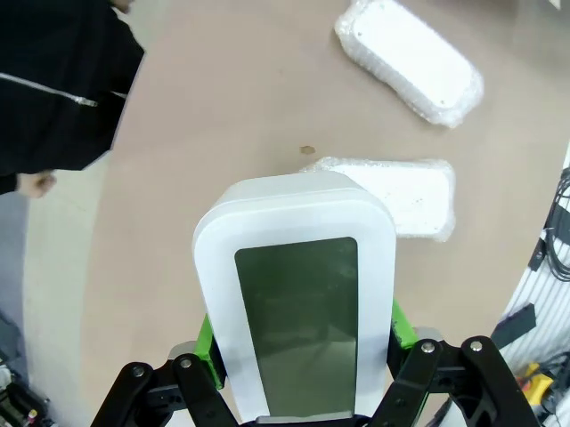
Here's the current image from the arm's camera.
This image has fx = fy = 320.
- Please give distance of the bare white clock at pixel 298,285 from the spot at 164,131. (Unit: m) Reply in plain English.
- I'd say 0.335m.
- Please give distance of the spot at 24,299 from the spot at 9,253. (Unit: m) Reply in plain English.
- I'd say 0.298m.
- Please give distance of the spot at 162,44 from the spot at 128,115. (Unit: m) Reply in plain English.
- I'd say 0.102m.
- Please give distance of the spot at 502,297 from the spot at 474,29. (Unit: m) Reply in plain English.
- I'd say 0.373m.
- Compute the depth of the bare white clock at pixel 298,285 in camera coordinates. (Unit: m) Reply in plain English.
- That's 0.106m.
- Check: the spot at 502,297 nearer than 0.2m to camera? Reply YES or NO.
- NO
